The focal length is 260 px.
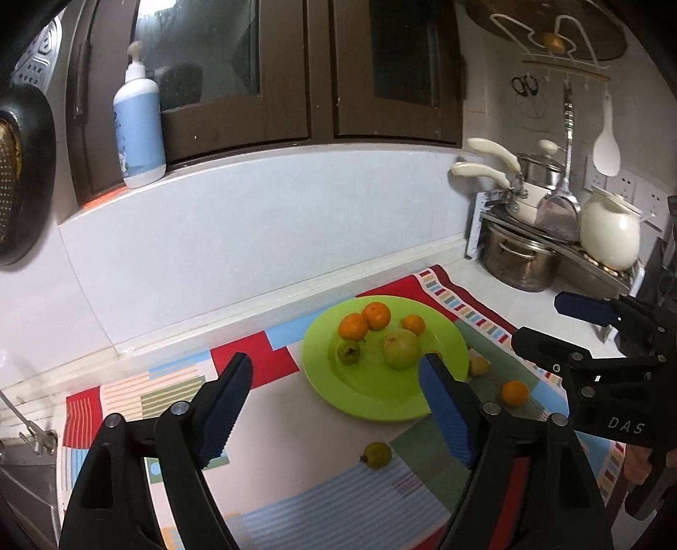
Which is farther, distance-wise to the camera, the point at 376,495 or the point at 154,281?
the point at 154,281

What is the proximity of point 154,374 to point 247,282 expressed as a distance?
7.78 inches

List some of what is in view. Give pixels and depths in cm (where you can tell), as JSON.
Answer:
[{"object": "plate", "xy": [381, 394], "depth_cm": 28.1}, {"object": "tap", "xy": [36, 436]}, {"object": "white jar", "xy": [609, 237]}]

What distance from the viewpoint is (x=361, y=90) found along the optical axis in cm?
34.2

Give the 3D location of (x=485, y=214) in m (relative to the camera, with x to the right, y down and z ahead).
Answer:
(0.320, -0.156, 0.476)

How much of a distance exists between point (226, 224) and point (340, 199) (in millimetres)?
162

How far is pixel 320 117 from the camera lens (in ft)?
1.117

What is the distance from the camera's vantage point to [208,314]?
1.088 feet

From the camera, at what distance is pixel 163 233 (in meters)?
0.253

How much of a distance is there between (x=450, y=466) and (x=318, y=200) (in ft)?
1.183

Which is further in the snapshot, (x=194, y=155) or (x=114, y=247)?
(x=194, y=155)

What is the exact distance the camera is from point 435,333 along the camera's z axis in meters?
0.352

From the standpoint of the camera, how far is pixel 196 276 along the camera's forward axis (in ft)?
0.983

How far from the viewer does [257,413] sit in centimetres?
26.8

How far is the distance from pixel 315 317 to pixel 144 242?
0.267 metres

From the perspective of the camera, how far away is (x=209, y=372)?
0.309m

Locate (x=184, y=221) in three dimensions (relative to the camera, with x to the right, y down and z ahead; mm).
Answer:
(-177, -77, 261)
